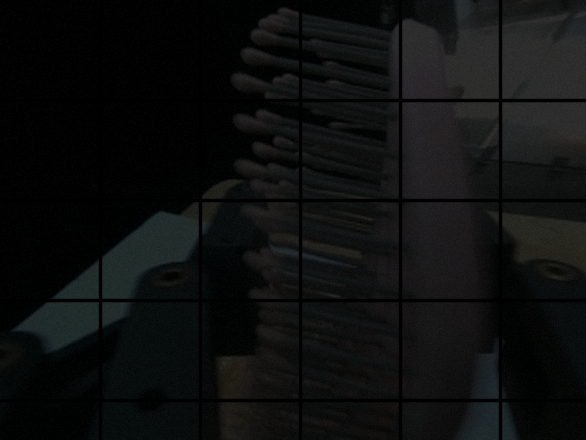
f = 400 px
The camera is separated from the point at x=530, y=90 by 1.81 meters.
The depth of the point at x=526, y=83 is 1.88 meters.
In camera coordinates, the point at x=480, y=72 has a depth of 2.14 meters.
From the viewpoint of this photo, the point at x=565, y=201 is 1.22 meters away.
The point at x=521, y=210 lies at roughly 1.26 meters from the camera.
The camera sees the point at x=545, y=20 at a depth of 2.42 meters.
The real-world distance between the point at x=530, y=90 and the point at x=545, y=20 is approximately 1.01 meters.
